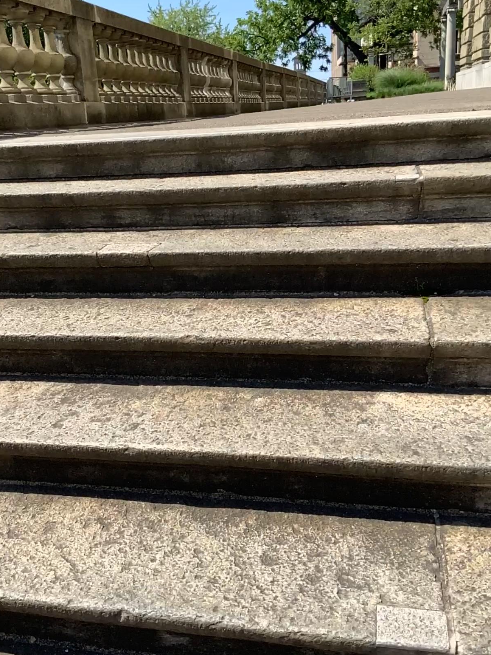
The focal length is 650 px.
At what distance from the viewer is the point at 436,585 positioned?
1.19 metres

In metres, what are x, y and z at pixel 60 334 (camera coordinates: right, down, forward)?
(-0.50, 0.02, 1.75)

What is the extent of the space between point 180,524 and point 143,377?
495mm

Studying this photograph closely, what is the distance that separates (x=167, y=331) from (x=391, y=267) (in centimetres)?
68

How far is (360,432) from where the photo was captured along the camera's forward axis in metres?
1.43

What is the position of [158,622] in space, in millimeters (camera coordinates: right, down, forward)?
(-160, 541, 1205)

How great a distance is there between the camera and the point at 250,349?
166cm

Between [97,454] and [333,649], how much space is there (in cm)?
65

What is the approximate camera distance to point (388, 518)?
4.53 ft

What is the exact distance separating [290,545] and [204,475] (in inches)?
10.1

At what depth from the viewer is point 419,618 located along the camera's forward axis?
111 centimetres

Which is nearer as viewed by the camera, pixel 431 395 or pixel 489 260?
pixel 431 395

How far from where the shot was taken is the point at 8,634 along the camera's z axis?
1.30 meters

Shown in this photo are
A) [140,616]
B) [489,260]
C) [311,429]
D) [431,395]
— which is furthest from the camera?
[489,260]

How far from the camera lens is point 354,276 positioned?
1913 mm

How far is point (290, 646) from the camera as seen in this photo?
1178 mm

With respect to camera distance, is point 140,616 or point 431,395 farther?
point 431,395

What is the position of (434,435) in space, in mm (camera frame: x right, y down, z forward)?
(401, 229, 1398)

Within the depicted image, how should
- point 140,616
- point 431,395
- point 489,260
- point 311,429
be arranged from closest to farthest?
point 140,616 < point 311,429 < point 431,395 < point 489,260

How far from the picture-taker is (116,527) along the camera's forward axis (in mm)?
1397

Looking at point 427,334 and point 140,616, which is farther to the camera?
point 427,334

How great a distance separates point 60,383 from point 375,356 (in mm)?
846

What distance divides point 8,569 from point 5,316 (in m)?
0.81
